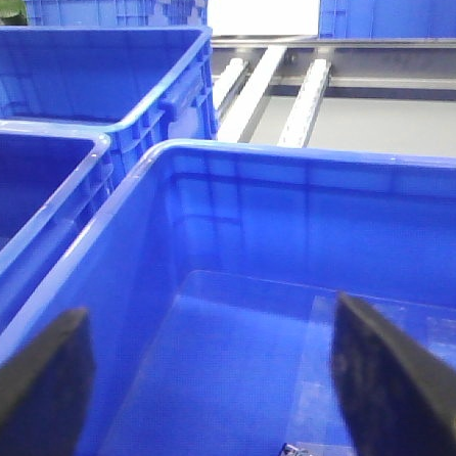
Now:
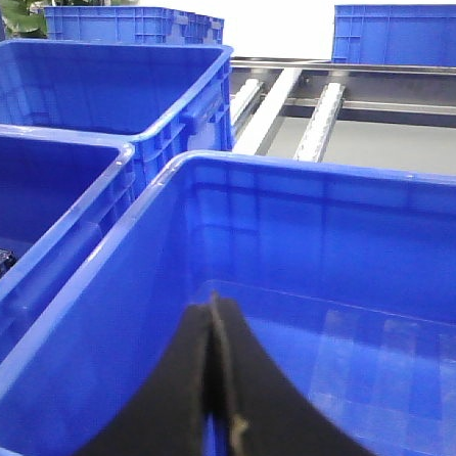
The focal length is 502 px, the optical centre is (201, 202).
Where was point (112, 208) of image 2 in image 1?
[89, 202]
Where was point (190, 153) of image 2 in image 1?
[167, 143]
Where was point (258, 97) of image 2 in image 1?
[243, 77]
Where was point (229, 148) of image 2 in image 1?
[213, 133]
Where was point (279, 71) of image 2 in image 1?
[263, 49]
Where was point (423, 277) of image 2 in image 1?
[410, 261]
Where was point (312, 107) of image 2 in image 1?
[298, 86]
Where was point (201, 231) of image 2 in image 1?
[184, 222]
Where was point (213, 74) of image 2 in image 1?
[192, 56]
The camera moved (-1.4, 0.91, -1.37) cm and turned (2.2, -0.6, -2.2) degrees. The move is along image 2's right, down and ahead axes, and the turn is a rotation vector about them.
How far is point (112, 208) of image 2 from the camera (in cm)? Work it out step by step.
In image 1: (89, 202)
Lens distortion: small
Without the rotation = (89, 202) rotated by (-2.2, 0.6, 2.2) degrees = (94, 217)
Disparity in x = 94 - 112 = -18 px
Pixels from centre = 94 - 201 = -107 px
Depth = (focal length · move right - pixels from centre · move ahead) / disparity = (502 · (-1.4) - (-107) · (-1.37)) / (-18) = (-702.8 - 146.59) / (-18) = -849.39 / (-18) = 47.2 cm
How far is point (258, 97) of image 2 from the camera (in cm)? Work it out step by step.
In image 1: (243, 77)
Lens distortion: small
Without the rotation = (243, 77) rotated by (-2.2, 0.6, 2.2) degrees = (252, 99)
Disparity in x = 252 - 258 = -6 px, too small to triangulate
Estimated depth ≈ 110.0 cm
